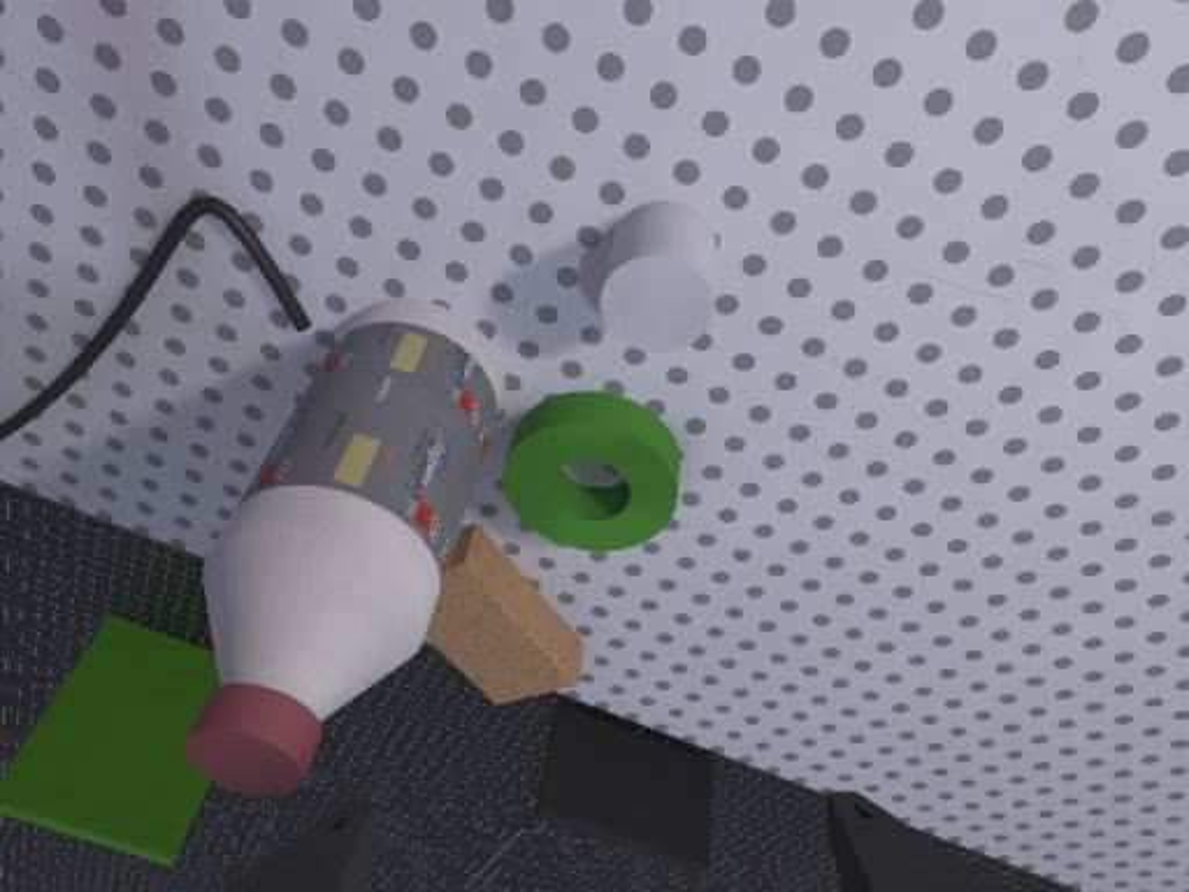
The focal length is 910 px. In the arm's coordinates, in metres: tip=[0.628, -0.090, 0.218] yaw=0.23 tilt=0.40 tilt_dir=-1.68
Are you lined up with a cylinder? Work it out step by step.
Cylinder: at (660, 277)
Spot straight below the gripper: (665, 304)
Error right in the picture ≈ -0.002 m
Error up in the picture ≈ 0.010 m
Picture right, in the arm's axes = (cos(yaw), sin(yaw)) = (cos(0.23), sin(0.23)) = (0.974, 0.228)
Picture up, in the arm's axes = (-sin(yaw), cos(yaw)) = (-0.228, 0.974)
Move = error right × picture right + error up × picture up = -0.002 × (0.974, 0.228) + 0.010 × (-0.228, 0.974) = (-0.004, 0.009) m
New position = tip + move = (0.628, -0.090) + (-0.004, 0.009) = (0.624, -0.081) m
Distance to move = √((-0.004)² + 0.009²) = 0.010 m
Lined up (within 0.02 m)? 0.010 < 0.02, so yes
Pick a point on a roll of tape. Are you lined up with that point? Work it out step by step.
Roll of tape: at (597, 437)
Spot straight below the gripper: (665, 304)
Error right in the picture ≈ -0.023 m
Error up in the picture ≈ -0.068 m
Picture right, in the arm's axes = (cos(yaw), sin(yaw)) = (cos(0.23), sin(0.23)) = (0.974, 0.228)
Picture up, in the arm's axes = (-sin(yaw), cos(yaw)) = (-0.228, 0.974)
Move = error right × picture right + error up × picture up = -0.023 × (0.974, 0.228) + (-0.068) × (-0.228, 0.974) = (-0.007, -0.071) m
New position = tip + move = (0.628, -0.090) + (-0.007, -0.071) = (0.621, -0.161) m
Distance to move = √((-0.007)² + (-0.071)²) = 0.071 m
Lined up (within 0.02 m)? 0.071 ≥ 0.02, so no
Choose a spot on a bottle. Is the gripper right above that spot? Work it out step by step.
Bottle: at (342, 537)
Spot straight below the gripper: (665, 304)
Error right in the picture ≈ -0.079 m
Error up in the picture ≈ -0.029 m
Picture right, in the arm's axes = (cos(yaw), sin(yaw)) = (cos(0.23), sin(0.23)) = (0.974, 0.228)
Picture up, in the arm's axes = (-sin(yaw), cos(yaw)) = (-0.228, 0.974)
Move = error right × picture right + error up × picture up = -0.079 × (0.974, 0.228) + (-0.029) × (-0.228, 0.974) = (-0.070, -0.046) m
New position = tip + move = (0.628, -0.090) + (-0.070, -0.046) = (0.558, -0.136) m
Distance to move = √((-0.070)² + (-0.046)²) = 0.084 m
Lined up (within 0.02 m)? 0.084 ≥ 0.02, so no
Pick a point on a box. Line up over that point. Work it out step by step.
Box: at (500, 626)
Spot straight below the gripper: (665, 304)
Error right in the picture ≈ -0.067 m
Error up in the picture ≈ -0.176 m
Picture right, in the arm's axes = (cos(yaw), sin(yaw)) = (cos(0.23), sin(0.23)) = (0.974, 0.228)
Picture up, in the arm's axes = (-sin(yaw), cos(yaw)) = (-0.228, 0.974)
Move = error right × picture right + error up × picture up = -0.067 × (0.974, 0.228) + (-0.176) × (-0.228, 0.974) = (-0.025, -0.187) m
New position = tip + move = (0.628, -0.090) + (-0.025, -0.187) = (0.603, -0.277) m
Distance to move = √((-0.025)² + (-0.187)²) = 0.189 m
Lined up before moving (within 0.02 m)? 0.189 ≥ 0.02, so no
